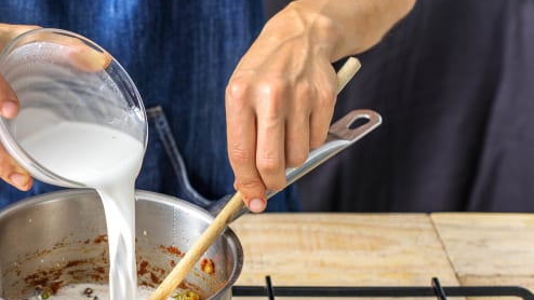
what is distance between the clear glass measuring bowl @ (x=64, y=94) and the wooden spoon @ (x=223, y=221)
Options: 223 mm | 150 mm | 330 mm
150 mm
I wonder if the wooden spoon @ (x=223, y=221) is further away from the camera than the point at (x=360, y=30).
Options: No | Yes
No
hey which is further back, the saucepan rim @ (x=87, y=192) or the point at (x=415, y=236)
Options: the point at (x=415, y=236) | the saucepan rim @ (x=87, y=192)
the point at (x=415, y=236)
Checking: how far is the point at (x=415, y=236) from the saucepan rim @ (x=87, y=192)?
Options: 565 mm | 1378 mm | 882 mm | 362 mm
362 mm
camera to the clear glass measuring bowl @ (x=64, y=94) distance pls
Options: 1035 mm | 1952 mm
1035 mm
